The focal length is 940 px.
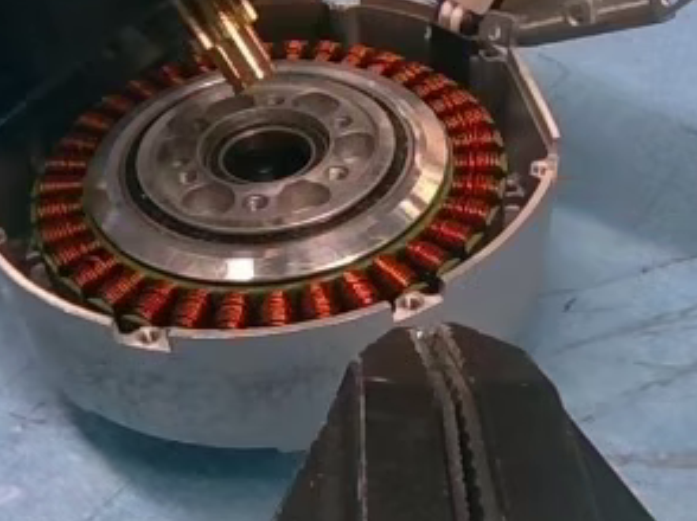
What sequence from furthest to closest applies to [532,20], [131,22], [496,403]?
[532,20] > [131,22] > [496,403]

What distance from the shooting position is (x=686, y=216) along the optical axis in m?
0.182

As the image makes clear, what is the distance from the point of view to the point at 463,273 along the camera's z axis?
132 mm

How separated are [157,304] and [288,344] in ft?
0.075

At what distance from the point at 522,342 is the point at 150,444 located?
0.065 metres

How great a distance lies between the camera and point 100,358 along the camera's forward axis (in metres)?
0.129

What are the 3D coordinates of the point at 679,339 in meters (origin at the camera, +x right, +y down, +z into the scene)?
(0.056, 0.014, 0.160)

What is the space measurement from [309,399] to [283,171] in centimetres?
5.0

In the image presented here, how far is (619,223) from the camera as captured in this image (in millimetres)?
182

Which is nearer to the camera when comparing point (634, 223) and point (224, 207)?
point (224, 207)

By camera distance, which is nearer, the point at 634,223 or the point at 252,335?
the point at 252,335

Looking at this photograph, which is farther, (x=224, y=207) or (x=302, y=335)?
(x=224, y=207)

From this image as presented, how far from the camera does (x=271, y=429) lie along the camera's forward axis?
13.5cm

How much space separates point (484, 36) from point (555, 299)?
0.050 metres

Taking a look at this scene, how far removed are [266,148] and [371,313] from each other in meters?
0.050

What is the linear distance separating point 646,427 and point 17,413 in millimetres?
104

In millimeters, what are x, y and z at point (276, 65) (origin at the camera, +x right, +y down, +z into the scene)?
(-14, -38, 180)

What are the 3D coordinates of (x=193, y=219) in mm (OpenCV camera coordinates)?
(-25, -7, 146)

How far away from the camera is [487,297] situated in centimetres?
13.8

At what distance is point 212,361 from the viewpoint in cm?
12.4

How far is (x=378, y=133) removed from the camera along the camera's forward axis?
0.161 m

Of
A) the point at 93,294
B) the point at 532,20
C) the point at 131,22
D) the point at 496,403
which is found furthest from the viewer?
the point at 532,20

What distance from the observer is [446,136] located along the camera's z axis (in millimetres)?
163
